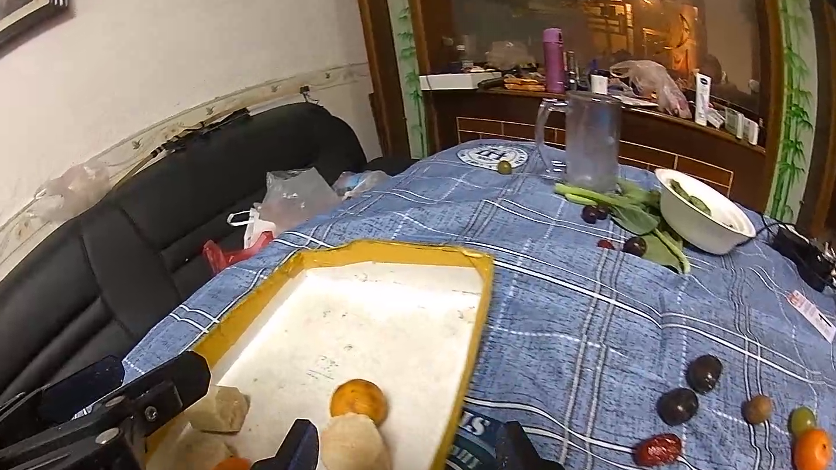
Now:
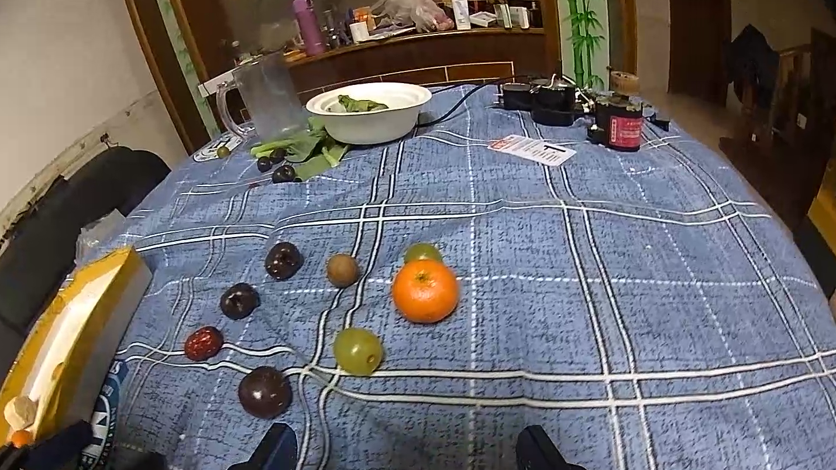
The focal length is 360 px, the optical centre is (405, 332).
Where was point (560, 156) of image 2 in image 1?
[830, 331]
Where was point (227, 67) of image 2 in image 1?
[451, 68]
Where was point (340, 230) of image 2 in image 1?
[732, 355]
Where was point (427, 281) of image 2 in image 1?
[825, 450]
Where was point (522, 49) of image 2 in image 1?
[743, 163]
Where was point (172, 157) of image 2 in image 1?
[362, 136]
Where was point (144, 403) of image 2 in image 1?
out of view
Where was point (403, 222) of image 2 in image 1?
[771, 368]
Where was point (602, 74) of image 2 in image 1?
[794, 206]
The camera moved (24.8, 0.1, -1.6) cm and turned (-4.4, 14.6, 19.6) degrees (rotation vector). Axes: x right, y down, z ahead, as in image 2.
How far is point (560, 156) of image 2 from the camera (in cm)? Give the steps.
Match in image 1: (830, 331)
Lens distortion: too large to triangulate
Estimated depth ≈ 30.7 cm
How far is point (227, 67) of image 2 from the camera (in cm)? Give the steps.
Match in image 1: (451, 68)
Lens distortion: too large to triangulate
Estimated depth ≈ 100.5 cm
